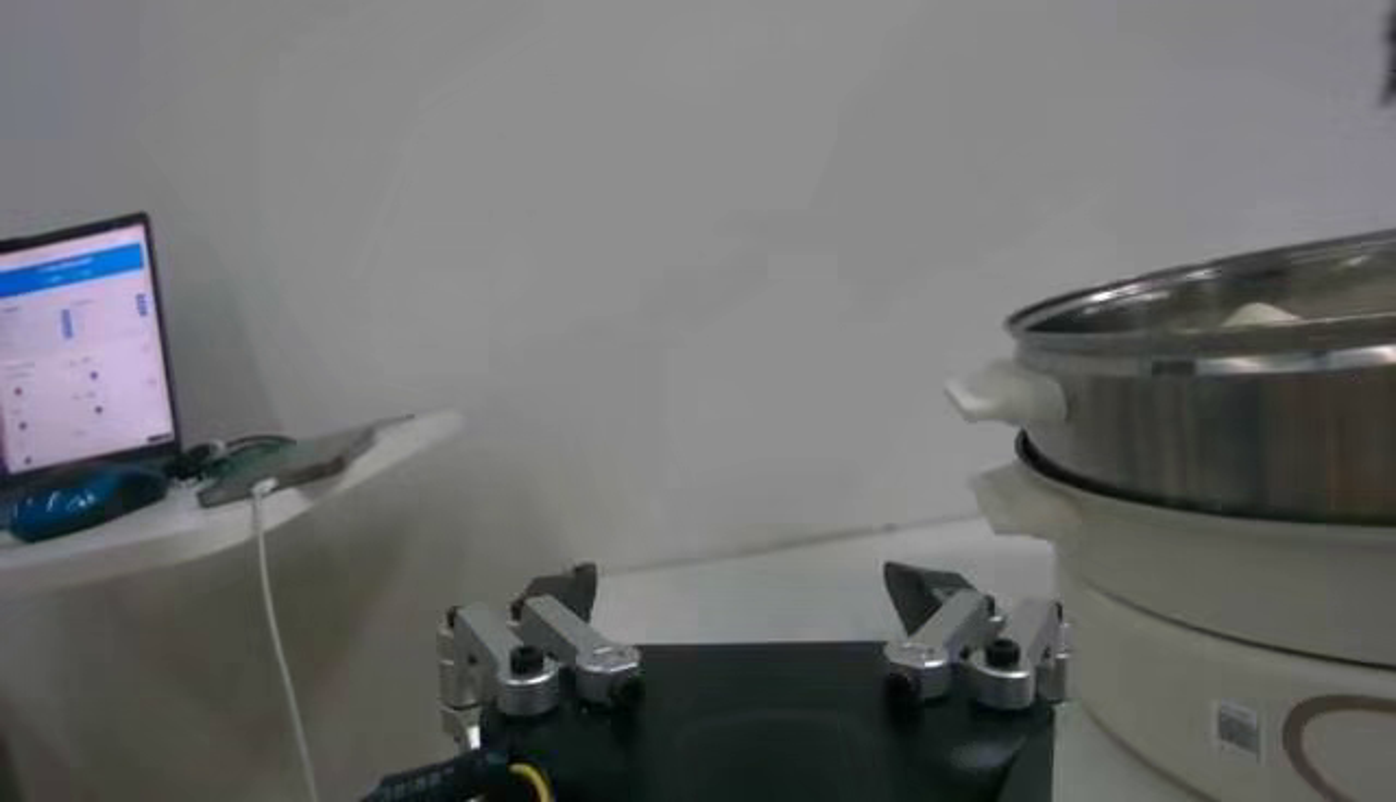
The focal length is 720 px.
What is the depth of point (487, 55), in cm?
69.1
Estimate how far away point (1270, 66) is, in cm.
60.5
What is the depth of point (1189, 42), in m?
0.610
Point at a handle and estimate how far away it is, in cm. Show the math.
Position in the image: (1006, 393)
Edges: (947, 393), (1063, 393)
Span in pixels = 1063 - 947 = 116 px
Physical span ~ 5.7 cm
Depth = focal length * physical span / span in pixels = 720 * 5.7 / 116 = 35.4 cm
